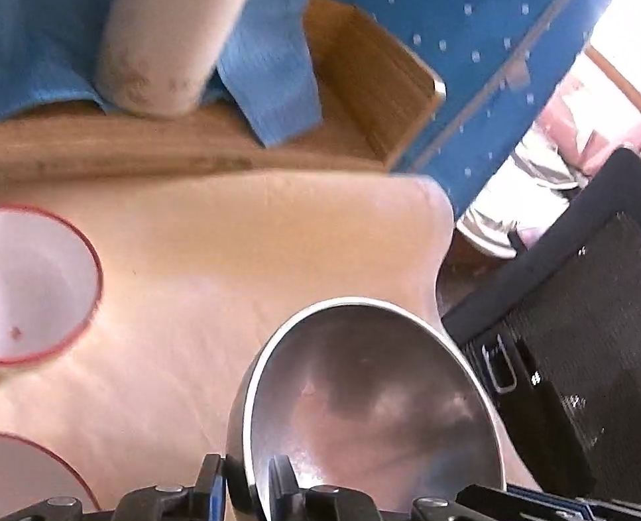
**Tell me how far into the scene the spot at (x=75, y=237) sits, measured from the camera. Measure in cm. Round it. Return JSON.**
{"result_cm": 22}

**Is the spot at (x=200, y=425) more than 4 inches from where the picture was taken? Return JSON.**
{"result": true}

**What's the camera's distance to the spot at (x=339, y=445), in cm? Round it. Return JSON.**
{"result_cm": 18}

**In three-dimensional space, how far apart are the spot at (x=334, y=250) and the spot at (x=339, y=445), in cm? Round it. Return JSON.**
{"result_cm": 15}

